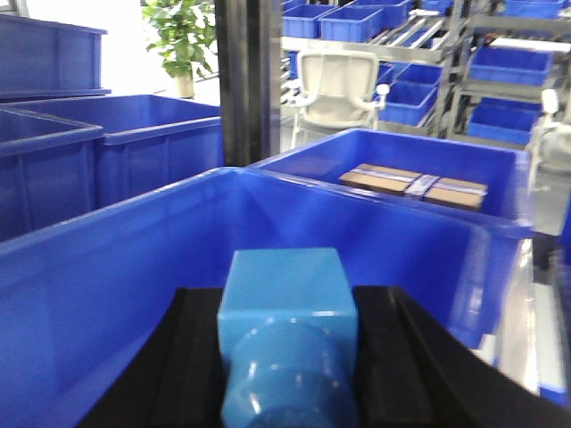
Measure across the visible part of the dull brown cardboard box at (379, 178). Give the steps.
Physical span ≈ 12.7 cm
Edges: (345, 173), (410, 183)
Span in the image = √((410 - 345)² + (183 - 173)²) = 66 px
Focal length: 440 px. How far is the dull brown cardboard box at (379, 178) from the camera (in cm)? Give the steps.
Distance from the camera = focal length · physical span / span in the image = 440 · 12.7 / 66 = 84.7 cm
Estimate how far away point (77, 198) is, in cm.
68.1
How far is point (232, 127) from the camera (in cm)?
86.9
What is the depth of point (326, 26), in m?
2.61
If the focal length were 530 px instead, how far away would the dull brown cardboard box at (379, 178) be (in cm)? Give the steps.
Distance from the camera = focal length · physical span / span in the image = 530 · 12.7 / 66 = 102.0 cm
